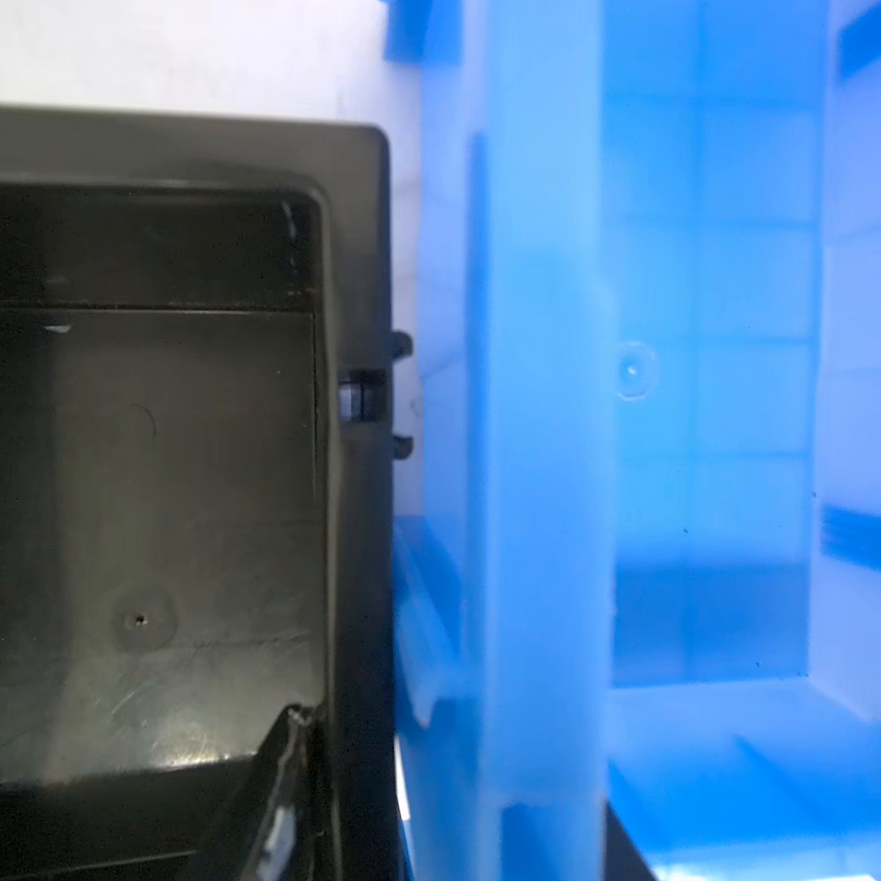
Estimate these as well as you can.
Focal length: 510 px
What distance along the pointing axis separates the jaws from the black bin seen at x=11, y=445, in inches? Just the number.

2.2

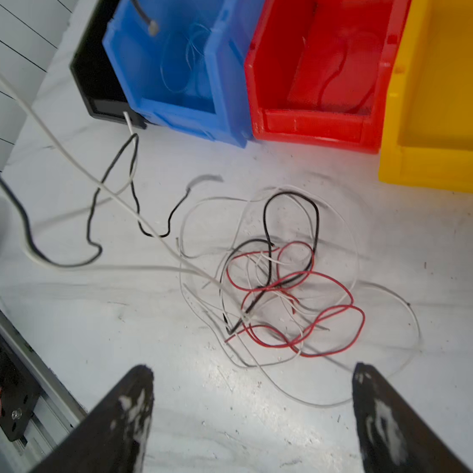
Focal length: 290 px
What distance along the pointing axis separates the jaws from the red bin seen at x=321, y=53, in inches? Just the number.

11.4

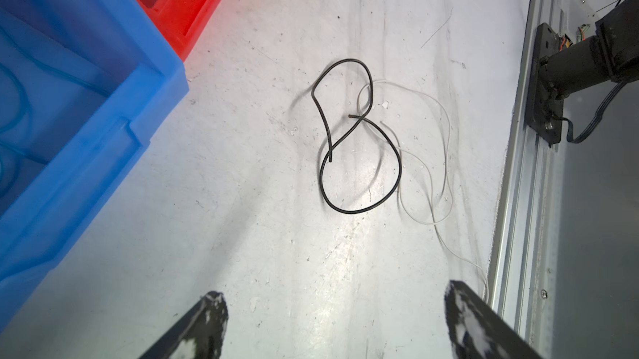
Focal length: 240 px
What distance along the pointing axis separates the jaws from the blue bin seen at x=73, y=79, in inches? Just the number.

3.6

